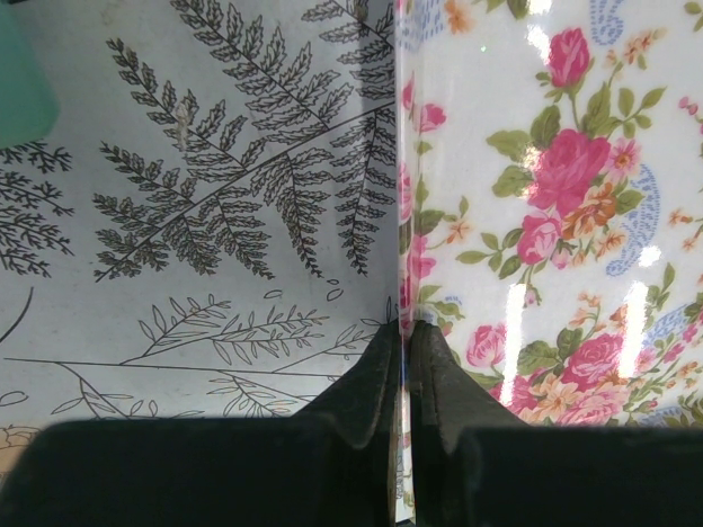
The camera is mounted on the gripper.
**Relative to the tray @ (615, 169), is the camera's pointing error a rightward one?**
no

**Scanning this image right to left, as in Arabic, would you reach the tray @ (615, 169) before or after the centre?**
before

